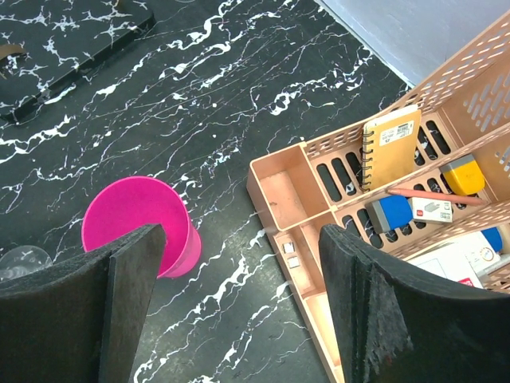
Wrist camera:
Hey, can you tell whether the gripper is left or right of the notebook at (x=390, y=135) in this picture?
Left.
Work out the camera-relative left/right, up/down and forward/back move that takes the organiser at (x=304, y=187) to the spot where the notebook at (x=390, y=135) is. A rough figure will do.
Right by 106 millimeters; up by 64 millimeters; back by 8 millimeters.
